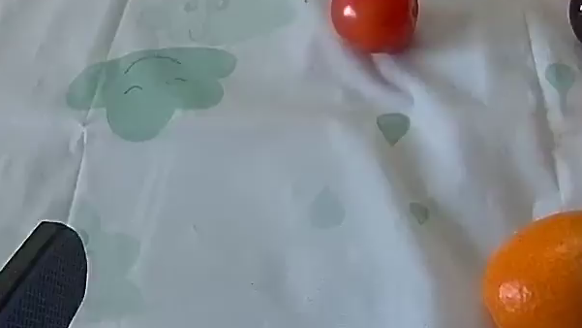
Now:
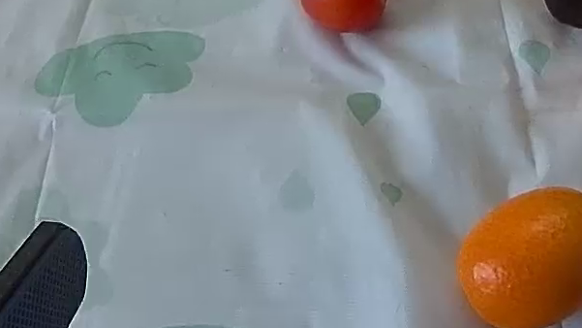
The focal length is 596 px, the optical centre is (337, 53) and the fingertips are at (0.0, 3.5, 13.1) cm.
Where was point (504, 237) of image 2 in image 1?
[528, 259]
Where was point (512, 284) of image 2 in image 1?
[536, 304]
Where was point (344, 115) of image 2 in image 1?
[373, 135]
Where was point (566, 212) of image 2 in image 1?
out of view
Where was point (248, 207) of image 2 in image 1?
[278, 224]
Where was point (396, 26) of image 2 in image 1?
[425, 47]
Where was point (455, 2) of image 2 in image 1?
[483, 24]
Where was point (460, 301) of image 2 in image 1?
[484, 319]
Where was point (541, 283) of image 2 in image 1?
[564, 304]
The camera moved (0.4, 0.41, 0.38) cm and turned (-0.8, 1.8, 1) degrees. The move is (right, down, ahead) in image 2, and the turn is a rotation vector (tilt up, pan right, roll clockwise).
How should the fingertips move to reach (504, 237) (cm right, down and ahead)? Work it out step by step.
Match in image 1: (528, 259)
Lens distortion: too large to triangulate
Depth ≈ 13.7 cm
Right of the camera ≈ 4.1 cm
Down from the camera ≈ 4.5 cm
Offset = (right, down, depth) − fingertips = (4.1, 4.5, 13.7) − (0.0, 3.5, 13.1) = (4.1, 1.0, 0.6) cm
Between the fingers? maybe
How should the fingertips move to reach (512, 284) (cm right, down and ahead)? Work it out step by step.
Match in image 1: (536, 304)
Lens distortion: too large to triangulate
Depth ≈ 13.0 cm
Right of the camera ≈ 4.2 cm
Down from the camera ≈ 5.5 cm
Offset = (right, down, depth) − fingertips = (4.2, 5.5, 13.0) − (0.0, 3.5, 13.1) = (4.2, 2.0, -0.1) cm
Between the fingers? no
